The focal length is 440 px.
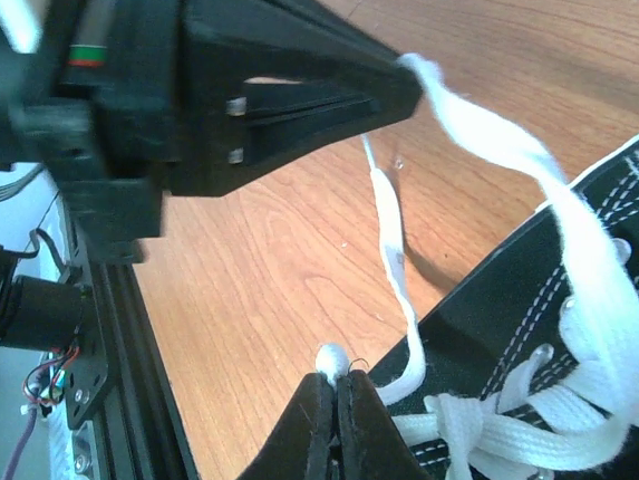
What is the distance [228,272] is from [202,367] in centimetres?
6.1

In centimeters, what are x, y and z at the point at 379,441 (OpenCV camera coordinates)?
(0.8, 2.8, 6.1)

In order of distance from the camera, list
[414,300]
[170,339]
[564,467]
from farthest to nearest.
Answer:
[170,339], [414,300], [564,467]

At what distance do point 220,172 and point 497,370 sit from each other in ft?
0.342

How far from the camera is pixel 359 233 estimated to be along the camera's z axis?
223 mm

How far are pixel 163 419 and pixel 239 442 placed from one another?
0.103 m

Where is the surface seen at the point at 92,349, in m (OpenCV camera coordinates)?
(-0.189, 0.091, 0.364)

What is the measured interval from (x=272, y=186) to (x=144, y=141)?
0.188m

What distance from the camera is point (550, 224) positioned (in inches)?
5.20

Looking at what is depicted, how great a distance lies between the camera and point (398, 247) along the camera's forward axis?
0.204 m

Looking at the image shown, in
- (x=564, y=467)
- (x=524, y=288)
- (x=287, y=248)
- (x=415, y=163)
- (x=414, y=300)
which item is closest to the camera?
(x=564, y=467)

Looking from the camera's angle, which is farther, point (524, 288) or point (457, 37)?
point (457, 37)

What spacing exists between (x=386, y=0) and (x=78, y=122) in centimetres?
23.6

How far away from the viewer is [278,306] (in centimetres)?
24.6

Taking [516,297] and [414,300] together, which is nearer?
[516,297]

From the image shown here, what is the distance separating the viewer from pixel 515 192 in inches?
6.85

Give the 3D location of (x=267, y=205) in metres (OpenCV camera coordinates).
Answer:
(-0.034, -0.022, 0.283)

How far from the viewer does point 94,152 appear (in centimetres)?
9.2

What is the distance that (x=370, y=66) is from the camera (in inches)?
4.94

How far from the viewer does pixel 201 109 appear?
0.371 ft

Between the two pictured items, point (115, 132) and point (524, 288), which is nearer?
point (115, 132)

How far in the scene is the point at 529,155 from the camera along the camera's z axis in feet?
0.378

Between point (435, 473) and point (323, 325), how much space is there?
122mm
